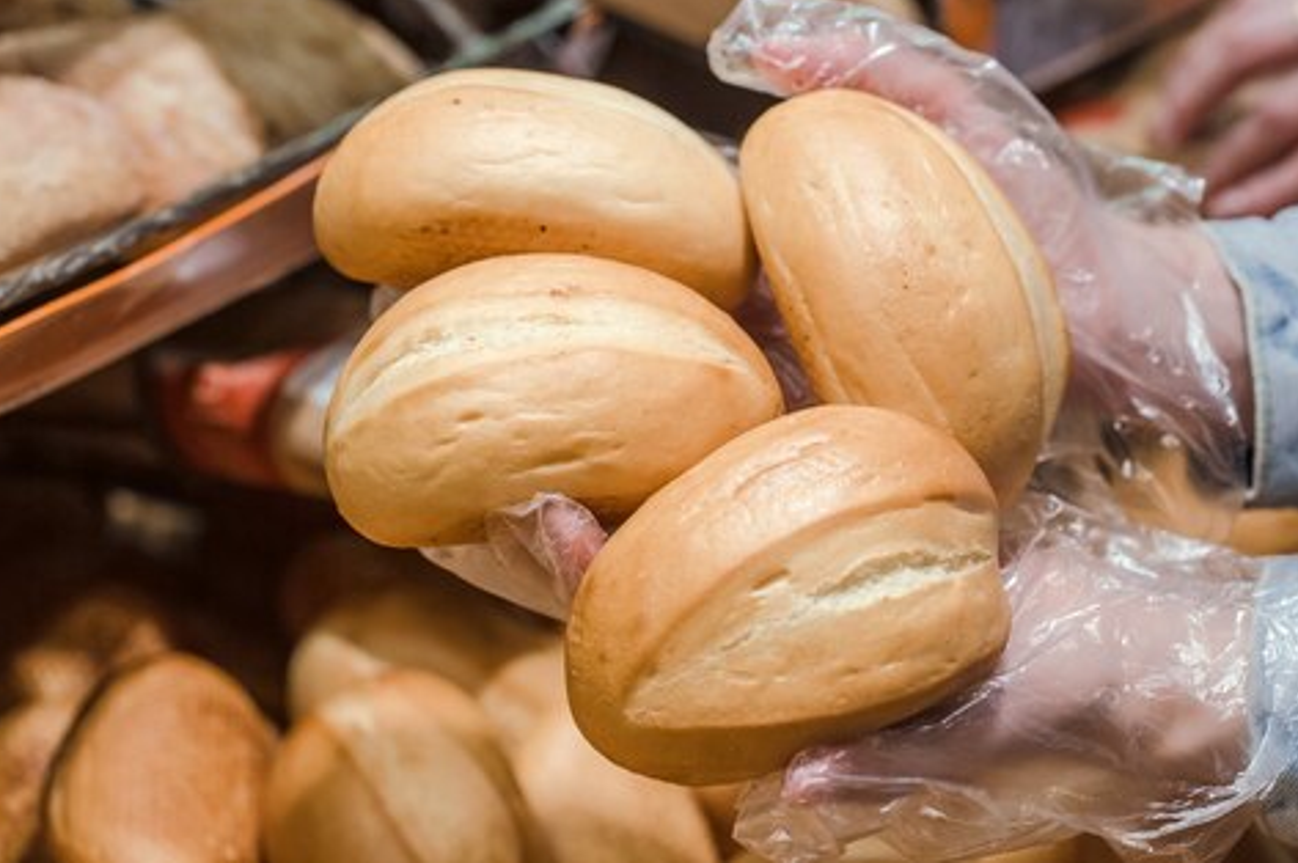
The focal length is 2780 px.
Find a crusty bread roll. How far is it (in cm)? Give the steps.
Location: (532, 394)
Opposite edges: (328, 443), (757, 350)
Size in the image = √((757 − 328)² + (443 − 350)²) = 439 px
Real size ≈ 10.1 cm
Depth = focal length × real size / size in the image = 2780 × 10.1 / 439 = 64.0 cm
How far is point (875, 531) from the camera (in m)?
0.62
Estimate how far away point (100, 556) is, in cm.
83.2
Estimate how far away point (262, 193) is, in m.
0.78
